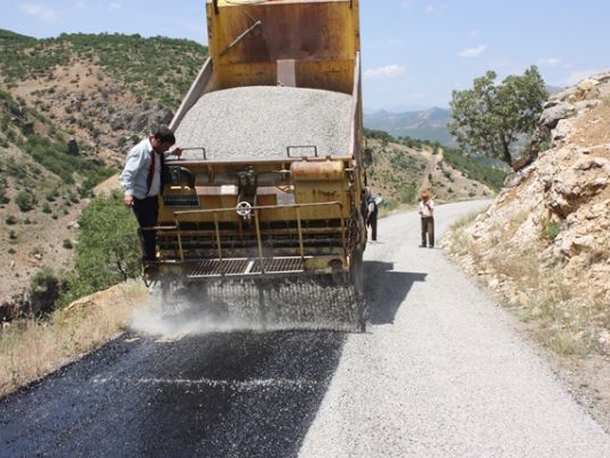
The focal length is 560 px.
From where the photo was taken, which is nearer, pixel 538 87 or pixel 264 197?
pixel 264 197

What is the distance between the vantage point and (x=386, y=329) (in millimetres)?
6500

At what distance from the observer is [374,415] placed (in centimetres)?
425

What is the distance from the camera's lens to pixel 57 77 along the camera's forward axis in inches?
2686

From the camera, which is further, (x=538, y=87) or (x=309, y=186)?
(x=538, y=87)

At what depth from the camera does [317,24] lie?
9021 mm

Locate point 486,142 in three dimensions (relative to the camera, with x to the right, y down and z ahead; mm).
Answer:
(8242, -3913, 25266)

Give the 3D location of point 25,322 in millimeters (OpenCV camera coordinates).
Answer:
(-3267, 1092, 6624)

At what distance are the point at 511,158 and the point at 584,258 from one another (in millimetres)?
19231

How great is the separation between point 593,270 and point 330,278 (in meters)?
3.36

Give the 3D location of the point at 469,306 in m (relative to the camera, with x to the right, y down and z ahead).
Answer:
(2.25, 1.05, 7.62)

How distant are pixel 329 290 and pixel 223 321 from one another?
3.96ft

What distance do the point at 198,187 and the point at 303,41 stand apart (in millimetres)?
4013

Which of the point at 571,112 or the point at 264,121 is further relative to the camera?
the point at 571,112

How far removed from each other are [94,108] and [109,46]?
57.5ft

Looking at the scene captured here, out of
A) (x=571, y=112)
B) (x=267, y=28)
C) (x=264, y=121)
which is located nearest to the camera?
(x=264, y=121)

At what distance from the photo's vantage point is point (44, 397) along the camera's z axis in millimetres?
4640

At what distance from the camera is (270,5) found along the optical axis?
29.9 ft

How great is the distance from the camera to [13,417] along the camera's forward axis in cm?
431

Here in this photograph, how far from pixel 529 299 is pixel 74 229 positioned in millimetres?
43916

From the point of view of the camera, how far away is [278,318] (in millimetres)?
6154

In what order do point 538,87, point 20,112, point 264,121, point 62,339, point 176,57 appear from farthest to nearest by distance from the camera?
point 176,57 > point 20,112 > point 538,87 > point 264,121 > point 62,339

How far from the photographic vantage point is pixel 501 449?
3.74 metres
